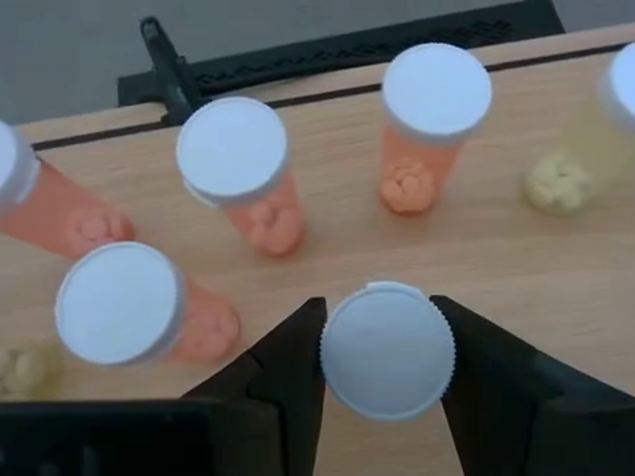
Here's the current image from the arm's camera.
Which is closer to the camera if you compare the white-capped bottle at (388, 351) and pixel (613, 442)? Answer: Closer: pixel (613, 442)
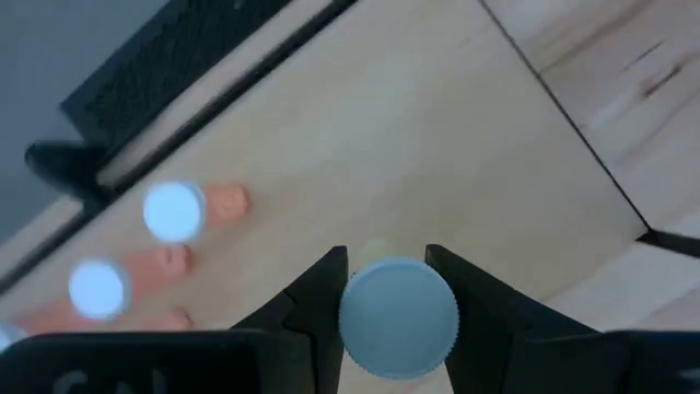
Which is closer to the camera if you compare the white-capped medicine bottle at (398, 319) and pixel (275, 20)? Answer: Closer: the white-capped medicine bottle at (398, 319)
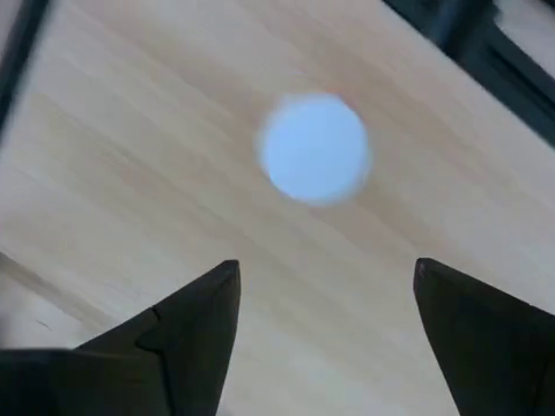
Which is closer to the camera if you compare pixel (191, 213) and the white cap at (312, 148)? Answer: Closer: the white cap at (312, 148)
